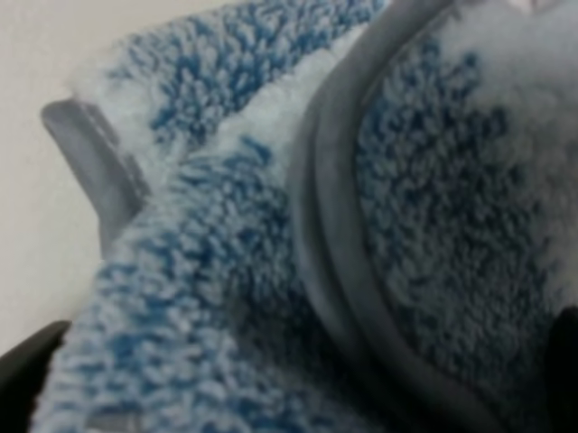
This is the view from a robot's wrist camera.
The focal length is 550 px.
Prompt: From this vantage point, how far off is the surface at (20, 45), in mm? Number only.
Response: 122

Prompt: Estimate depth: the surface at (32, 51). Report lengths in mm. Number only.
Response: 123

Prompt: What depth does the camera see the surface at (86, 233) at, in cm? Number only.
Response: 12.6

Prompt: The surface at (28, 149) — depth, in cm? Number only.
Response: 12.3

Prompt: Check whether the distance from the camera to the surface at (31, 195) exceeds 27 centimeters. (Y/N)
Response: N

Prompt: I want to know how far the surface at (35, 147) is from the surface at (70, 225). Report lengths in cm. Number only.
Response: 1.9

